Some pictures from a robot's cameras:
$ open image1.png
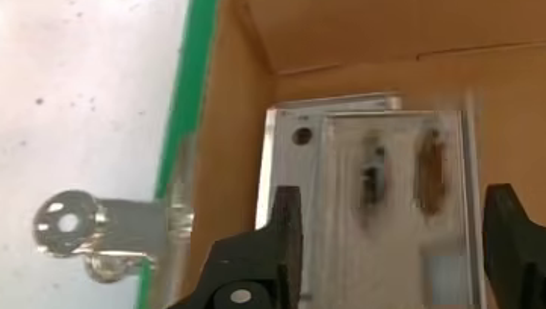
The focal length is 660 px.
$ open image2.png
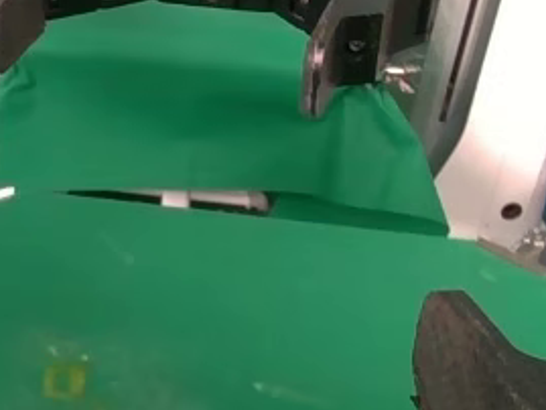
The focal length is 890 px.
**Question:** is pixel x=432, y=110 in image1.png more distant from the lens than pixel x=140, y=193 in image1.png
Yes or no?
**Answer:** No

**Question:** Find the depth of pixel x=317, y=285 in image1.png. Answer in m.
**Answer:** 0.199

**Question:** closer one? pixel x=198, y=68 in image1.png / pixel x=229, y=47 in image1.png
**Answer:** pixel x=229, y=47 in image1.png

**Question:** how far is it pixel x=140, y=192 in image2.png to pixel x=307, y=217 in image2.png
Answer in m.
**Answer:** 0.263

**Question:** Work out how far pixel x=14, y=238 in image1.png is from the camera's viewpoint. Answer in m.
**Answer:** 0.407

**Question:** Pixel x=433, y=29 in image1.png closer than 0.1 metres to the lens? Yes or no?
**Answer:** No

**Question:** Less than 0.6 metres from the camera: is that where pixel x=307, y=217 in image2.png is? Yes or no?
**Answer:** No

